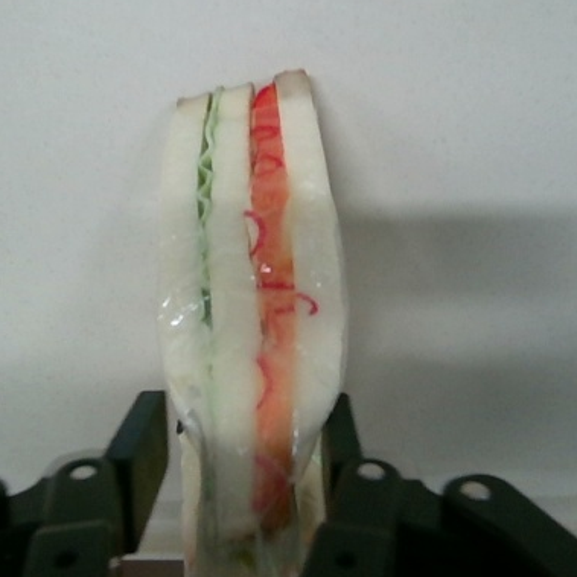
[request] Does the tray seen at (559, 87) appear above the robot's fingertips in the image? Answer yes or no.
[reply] Yes
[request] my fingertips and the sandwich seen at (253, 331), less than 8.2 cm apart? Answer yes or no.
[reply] Yes
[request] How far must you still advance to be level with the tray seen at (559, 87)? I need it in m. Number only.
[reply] 0.051
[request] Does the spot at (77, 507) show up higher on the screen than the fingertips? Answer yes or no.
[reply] No
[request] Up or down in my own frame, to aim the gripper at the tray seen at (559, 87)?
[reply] up
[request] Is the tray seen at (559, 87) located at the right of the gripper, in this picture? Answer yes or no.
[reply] Yes
